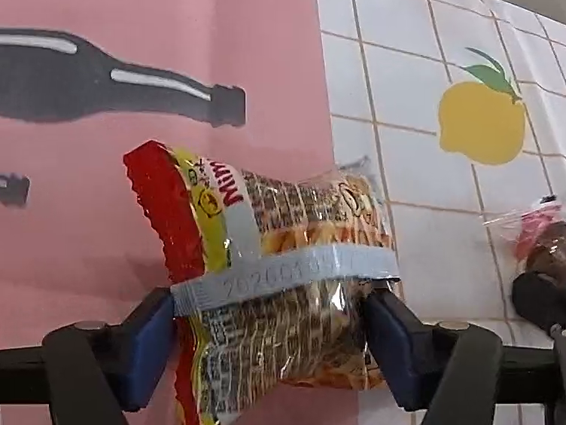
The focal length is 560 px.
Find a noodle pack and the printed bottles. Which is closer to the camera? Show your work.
Noodle pack: pixel (275, 261), depth ≈ 13.1 cm
Printed bottles: pixel (25, 81), depth ≈ 19.4 cm
Comparison: 13.1 < 19.4
Closer to the camera: noodle pack
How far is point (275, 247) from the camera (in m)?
0.133
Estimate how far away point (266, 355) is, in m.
0.129
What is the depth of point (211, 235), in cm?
13.4
